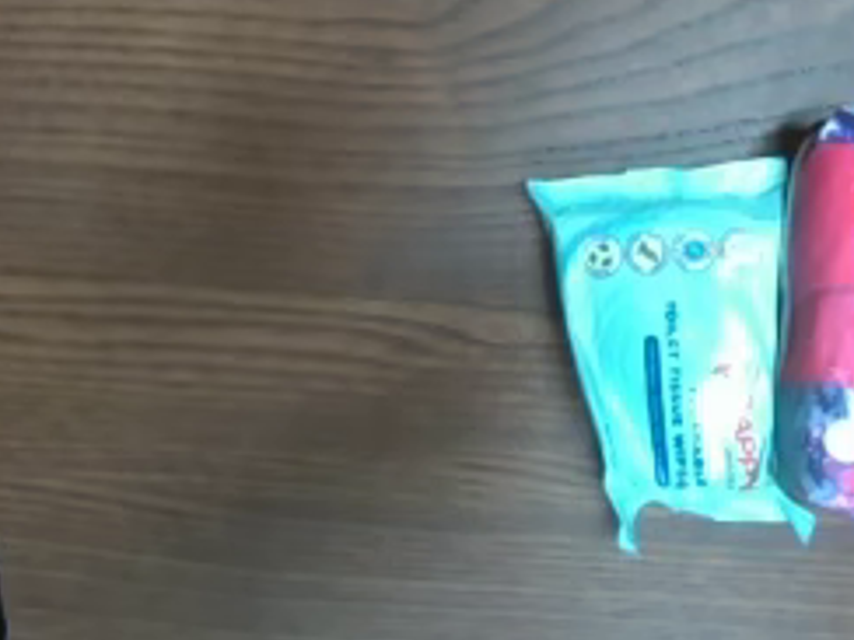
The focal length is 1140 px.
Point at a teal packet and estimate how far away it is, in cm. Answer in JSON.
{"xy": [666, 232], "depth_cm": 37.7}
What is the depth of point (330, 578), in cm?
39.7
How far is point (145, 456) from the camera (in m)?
0.39
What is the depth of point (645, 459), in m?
0.37
